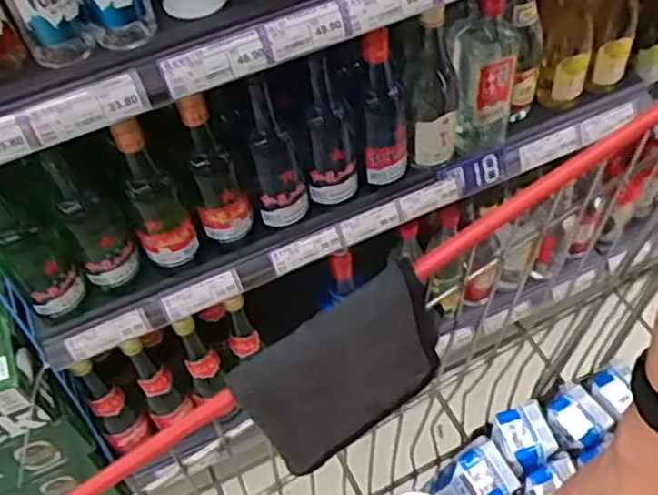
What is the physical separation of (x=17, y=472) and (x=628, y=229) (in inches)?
39.84

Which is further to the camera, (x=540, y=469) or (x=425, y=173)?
(x=425, y=173)

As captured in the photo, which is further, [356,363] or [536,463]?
[536,463]

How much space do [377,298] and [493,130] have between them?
0.602 meters

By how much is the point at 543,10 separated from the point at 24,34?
2.035 feet

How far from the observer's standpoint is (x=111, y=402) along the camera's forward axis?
97.8 centimetres

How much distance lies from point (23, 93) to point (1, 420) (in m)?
0.440

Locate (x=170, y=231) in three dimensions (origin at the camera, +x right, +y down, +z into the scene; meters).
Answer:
(-0.184, -0.018, 0.801)

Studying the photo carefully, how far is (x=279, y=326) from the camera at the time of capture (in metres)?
1.037

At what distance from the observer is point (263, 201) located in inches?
32.79

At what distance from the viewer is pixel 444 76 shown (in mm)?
835

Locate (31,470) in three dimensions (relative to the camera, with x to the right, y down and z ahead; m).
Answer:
(-0.414, 0.310, 0.961)

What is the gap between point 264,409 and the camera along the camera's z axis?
1.357ft

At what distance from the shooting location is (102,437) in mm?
1019

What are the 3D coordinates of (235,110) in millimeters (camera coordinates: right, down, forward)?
(-112, -165, 832)

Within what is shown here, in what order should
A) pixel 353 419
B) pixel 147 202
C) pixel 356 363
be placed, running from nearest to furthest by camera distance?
pixel 356 363 < pixel 353 419 < pixel 147 202

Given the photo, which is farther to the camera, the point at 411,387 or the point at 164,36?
the point at 164,36

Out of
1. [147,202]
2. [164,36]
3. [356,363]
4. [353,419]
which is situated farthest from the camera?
[147,202]

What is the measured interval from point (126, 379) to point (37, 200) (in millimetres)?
423

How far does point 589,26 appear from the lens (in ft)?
2.914

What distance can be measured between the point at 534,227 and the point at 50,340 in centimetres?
73.3

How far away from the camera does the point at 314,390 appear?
0.427m

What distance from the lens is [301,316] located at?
40.98 inches
